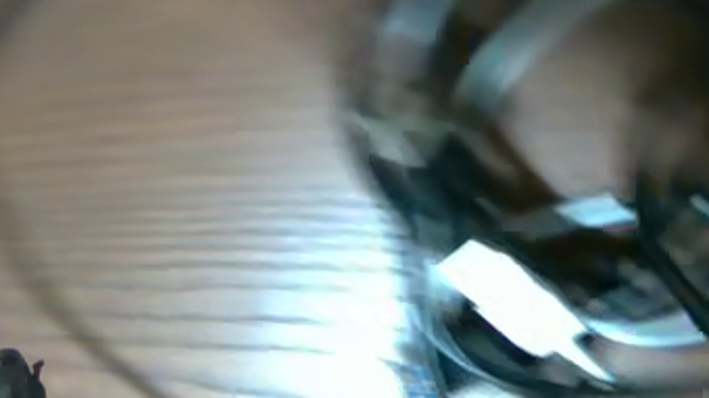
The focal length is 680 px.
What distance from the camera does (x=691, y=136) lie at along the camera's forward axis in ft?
0.483

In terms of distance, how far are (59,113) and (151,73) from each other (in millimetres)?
31

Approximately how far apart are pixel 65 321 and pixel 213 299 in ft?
0.161

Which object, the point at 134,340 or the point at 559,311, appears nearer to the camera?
the point at 559,311

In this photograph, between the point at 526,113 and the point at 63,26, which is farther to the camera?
the point at 63,26

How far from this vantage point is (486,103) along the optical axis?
156 mm

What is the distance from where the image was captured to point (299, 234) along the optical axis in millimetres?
176

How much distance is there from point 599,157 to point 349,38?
0.064m

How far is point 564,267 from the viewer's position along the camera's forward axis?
161 mm

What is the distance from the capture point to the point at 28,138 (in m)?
0.188

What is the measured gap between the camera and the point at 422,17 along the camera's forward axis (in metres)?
0.155

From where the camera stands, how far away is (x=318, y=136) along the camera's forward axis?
6.61 inches

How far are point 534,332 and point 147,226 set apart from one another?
4.15 inches

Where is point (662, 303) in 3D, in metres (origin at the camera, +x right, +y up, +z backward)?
(0.072, -0.024, -0.158)

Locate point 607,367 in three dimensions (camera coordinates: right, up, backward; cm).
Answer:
(6.2, -4.1, -16.5)

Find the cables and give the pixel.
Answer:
[516,303]

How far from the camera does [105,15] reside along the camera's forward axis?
0.174m
